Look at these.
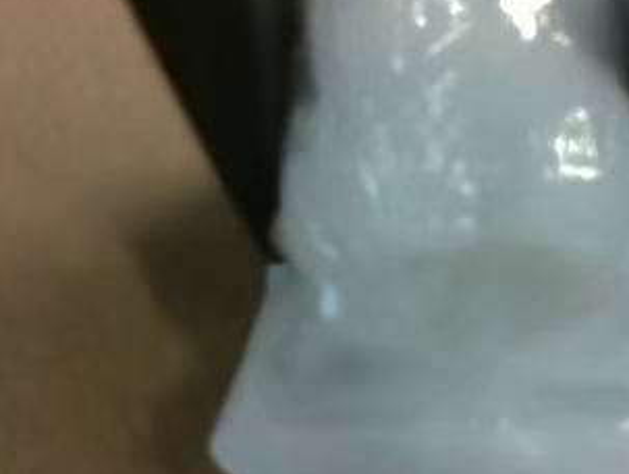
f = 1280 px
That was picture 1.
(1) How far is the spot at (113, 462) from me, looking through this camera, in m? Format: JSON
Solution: {"value_m": 0.111}
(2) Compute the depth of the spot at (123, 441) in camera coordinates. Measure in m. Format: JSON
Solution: {"value_m": 0.112}
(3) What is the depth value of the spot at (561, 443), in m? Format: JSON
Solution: {"value_m": 0.113}
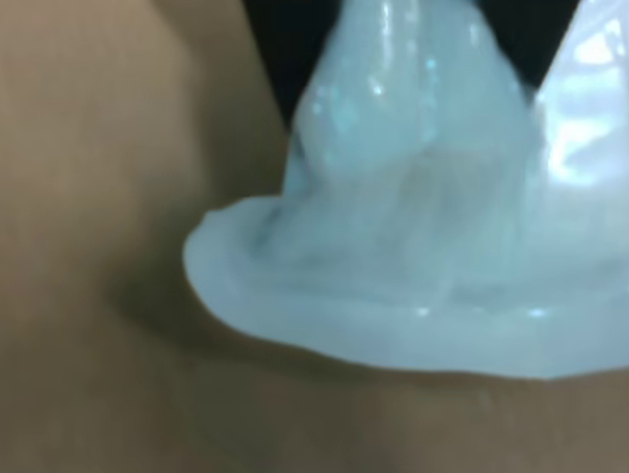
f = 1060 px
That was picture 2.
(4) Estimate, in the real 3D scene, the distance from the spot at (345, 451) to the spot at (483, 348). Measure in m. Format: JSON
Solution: {"value_m": 0.019}
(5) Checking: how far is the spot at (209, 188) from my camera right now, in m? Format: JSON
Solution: {"value_m": 0.130}
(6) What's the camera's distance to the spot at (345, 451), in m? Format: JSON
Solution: {"value_m": 0.118}
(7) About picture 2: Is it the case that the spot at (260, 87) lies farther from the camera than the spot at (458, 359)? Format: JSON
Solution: {"value": true}
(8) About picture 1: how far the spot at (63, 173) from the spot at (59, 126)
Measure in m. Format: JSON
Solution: {"value_m": 0.005}
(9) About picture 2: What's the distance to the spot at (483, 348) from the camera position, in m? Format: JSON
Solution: {"value_m": 0.114}
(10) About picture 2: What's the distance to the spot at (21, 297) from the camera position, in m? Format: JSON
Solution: {"value_m": 0.122}
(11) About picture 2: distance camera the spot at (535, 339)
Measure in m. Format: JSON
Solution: {"value_m": 0.115}
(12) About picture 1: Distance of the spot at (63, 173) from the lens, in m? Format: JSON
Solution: {"value_m": 0.125}
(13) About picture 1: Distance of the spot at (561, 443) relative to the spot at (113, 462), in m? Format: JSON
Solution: {"value_m": 0.039}
